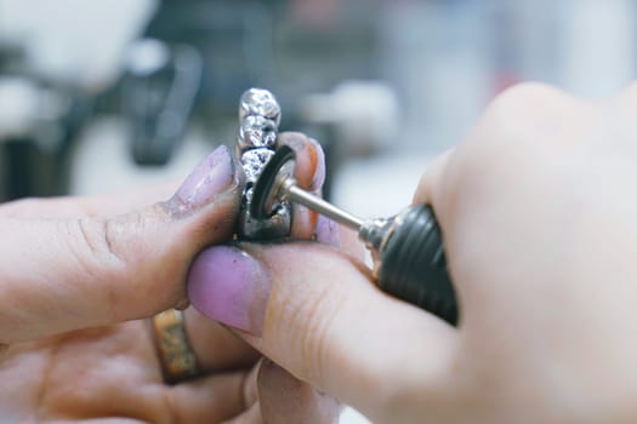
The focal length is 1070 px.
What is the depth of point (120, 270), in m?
0.21
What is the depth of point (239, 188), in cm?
21.3
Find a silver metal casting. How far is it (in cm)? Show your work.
Position in the image: (257, 159)
Edge pixels: (255, 89), (263, 238)
Size in pixels = sqrt((263 - 255)^2 + (238 - 89)^2) = 149 px
Physical size: about 3.0 cm
Depth = focal length * physical size / size in pixels = 1070 * 3.0 / 149 = 21.5 cm
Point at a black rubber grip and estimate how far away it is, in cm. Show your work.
Position in the image: (419, 265)
Edge pixels: (404, 215), (447, 321)
Size in pixels = sqrt((447 - 404)^2 + (321 - 215)^2) = 114 px
Physical size: about 2.0 cm
Depth = focal length * physical size / size in pixels = 1070 * 2.0 / 114 = 18.8 cm
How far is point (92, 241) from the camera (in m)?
0.21
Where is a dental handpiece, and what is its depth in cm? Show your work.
Position in the image: (381, 236)
Edge pixels: (262, 171), (456, 302)
Size in pixels = sqrt((456 - 262)^2 + (302 - 171)^2) = 234 px
Physical size: about 4.1 cm
Depth = focal length * physical size / size in pixels = 1070 * 4.1 / 234 = 18.7 cm
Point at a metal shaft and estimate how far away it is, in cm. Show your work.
Position in the image: (322, 206)
Edge pixels: (283, 187), (360, 227)
Size in pixels = sqrt((360 - 283)^2 + (227 - 187)^2) = 87 px
Physical size: about 1.6 cm
Depth = focal length * physical size / size in pixels = 1070 * 1.6 / 87 = 19.7 cm
